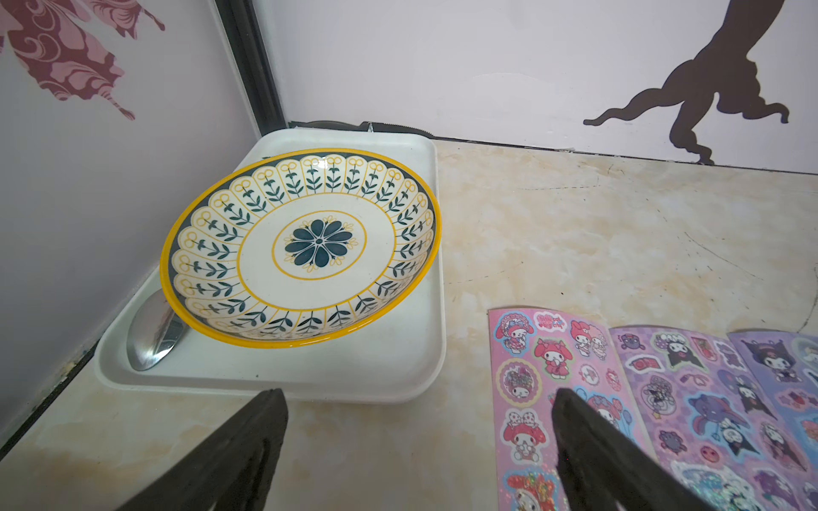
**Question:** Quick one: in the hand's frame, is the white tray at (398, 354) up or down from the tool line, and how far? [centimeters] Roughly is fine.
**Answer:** 5 centimeters down

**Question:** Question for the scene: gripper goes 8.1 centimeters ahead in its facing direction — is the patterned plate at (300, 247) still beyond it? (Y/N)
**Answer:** Y

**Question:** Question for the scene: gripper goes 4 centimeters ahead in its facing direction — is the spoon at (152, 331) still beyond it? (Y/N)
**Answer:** Y

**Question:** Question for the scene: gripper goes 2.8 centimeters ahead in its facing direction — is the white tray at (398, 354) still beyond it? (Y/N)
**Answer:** Y

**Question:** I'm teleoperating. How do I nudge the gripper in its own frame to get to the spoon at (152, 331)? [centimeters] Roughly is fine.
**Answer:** 17 centimeters to the left / 4 centimeters down / 8 centimeters forward

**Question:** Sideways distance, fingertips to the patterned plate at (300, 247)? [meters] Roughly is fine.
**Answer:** 0.09 meters to the left

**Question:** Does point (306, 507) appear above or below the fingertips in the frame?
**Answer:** below

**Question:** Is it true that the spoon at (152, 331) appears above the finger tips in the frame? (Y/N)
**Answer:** Y

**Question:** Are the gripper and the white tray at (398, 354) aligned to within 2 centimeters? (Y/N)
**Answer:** N

